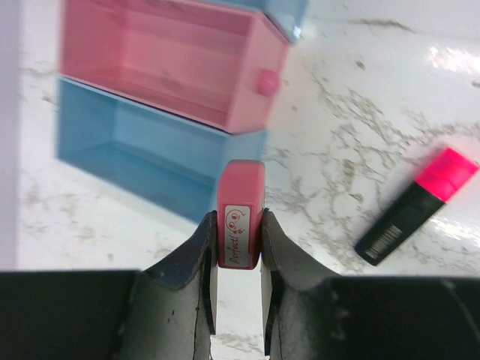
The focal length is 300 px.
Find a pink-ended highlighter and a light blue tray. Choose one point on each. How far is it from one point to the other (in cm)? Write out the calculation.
Pink-ended highlighter: pixel (451, 170), depth ~ 20.3 cm
Light blue tray: pixel (169, 159), depth ~ 30.1 cm
Gap in the image plane ~ 22.2 cm
Depth gap = 30.1 - 20.3 = 9.8 cm
Distance = sqrt(gap in the image plane**2 + depth gap**2) = sqrt(22.2**2 + 9.8**2) = 24.3 cm
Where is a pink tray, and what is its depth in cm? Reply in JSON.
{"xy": [204, 63], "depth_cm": 26.9}
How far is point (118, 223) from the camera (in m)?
0.345
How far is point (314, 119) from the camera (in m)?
0.245
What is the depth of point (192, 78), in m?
0.276
